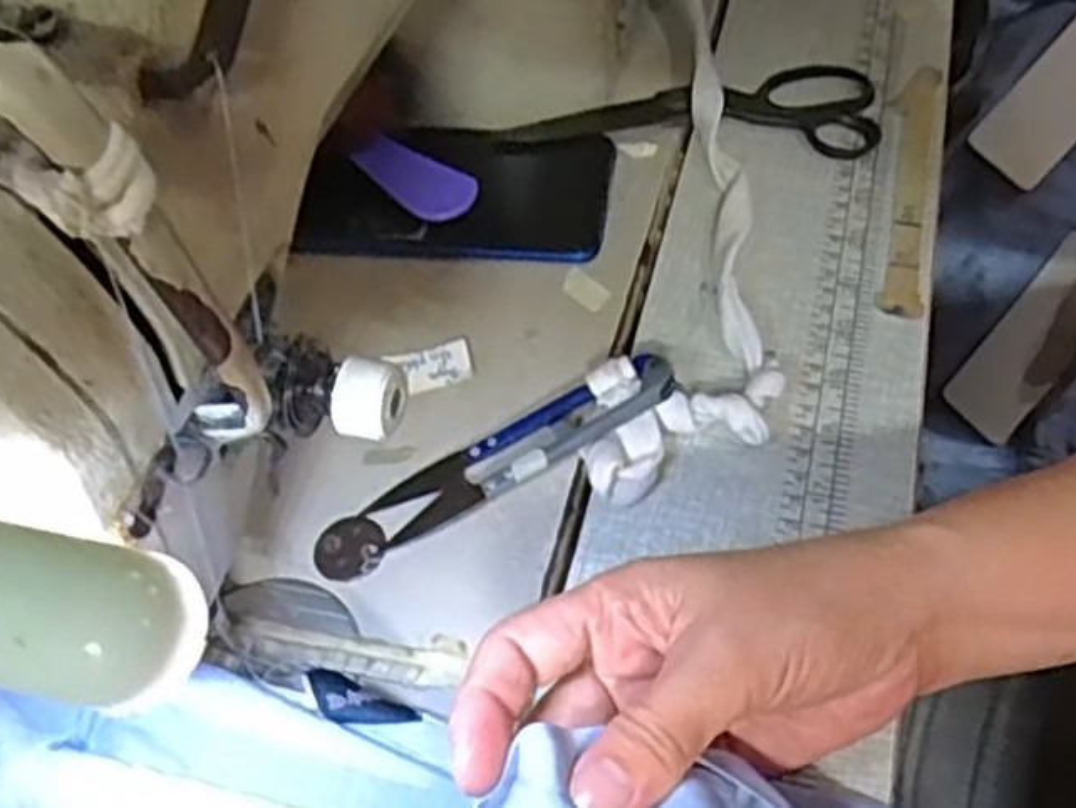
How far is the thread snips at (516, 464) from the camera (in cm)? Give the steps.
Edges: (314, 567), (669, 364)
True span ~ 14.6 cm
Span in the image = sqrt((669 - 314)**2 + (567 - 364)**2) = 409 px
Focal length ~ 1070 px
Depth = focal length * true span / span in the image = 1070 * 14.6 / 409 = 38.2 cm
